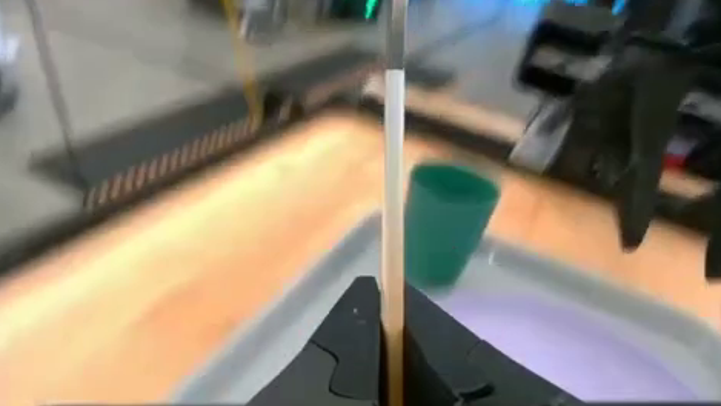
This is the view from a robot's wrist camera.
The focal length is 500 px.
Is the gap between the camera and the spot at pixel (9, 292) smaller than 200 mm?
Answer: No.
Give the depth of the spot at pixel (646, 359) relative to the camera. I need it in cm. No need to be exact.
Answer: 44 cm.
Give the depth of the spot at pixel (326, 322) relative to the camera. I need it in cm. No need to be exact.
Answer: 8 cm.
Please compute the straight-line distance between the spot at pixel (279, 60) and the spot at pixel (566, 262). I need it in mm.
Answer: 3528 mm.
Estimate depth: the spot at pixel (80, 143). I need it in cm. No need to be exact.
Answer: 226 cm.
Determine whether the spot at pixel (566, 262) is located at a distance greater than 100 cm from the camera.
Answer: No.
